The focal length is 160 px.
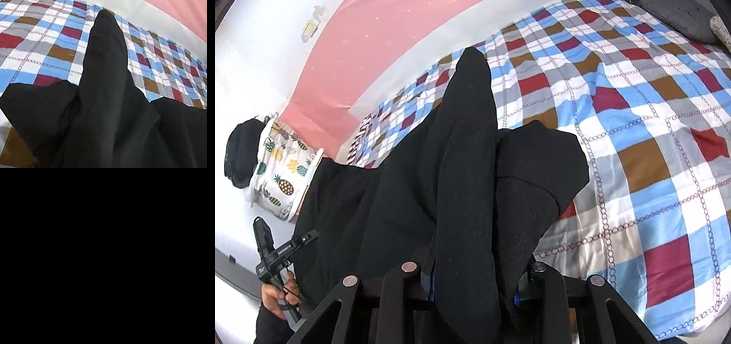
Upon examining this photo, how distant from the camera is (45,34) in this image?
472mm

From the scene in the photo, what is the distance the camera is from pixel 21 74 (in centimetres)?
32.0

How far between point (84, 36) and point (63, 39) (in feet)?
0.315

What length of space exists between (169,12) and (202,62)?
0.517 metres

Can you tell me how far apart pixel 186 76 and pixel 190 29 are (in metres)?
0.348

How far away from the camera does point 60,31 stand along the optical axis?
0.526m

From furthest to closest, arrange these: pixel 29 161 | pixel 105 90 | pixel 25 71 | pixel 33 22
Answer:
pixel 33 22 → pixel 25 71 → pixel 29 161 → pixel 105 90

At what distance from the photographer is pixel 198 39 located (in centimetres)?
95.4

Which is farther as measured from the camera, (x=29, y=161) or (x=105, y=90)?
(x=29, y=161)

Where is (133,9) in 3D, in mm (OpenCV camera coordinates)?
(178, -418, 833)

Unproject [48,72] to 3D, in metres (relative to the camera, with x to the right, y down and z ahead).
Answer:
(-0.127, -0.029, 0.366)

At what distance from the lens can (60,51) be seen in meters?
0.444

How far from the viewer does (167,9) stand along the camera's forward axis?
0.825m

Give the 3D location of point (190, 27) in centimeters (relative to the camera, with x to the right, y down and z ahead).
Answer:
(57.0, -37.6, 90.1)

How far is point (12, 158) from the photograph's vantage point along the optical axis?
19.4cm

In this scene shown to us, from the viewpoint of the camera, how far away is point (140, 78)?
1.816ft

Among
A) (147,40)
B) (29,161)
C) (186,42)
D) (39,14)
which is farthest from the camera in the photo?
(186,42)

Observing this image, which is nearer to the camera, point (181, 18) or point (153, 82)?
point (153, 82)

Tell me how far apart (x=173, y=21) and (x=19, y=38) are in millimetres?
862

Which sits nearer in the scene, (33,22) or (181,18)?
(33,22)

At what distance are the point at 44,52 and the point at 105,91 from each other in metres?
0.329

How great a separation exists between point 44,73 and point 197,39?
1.038m

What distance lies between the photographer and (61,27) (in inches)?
21.37
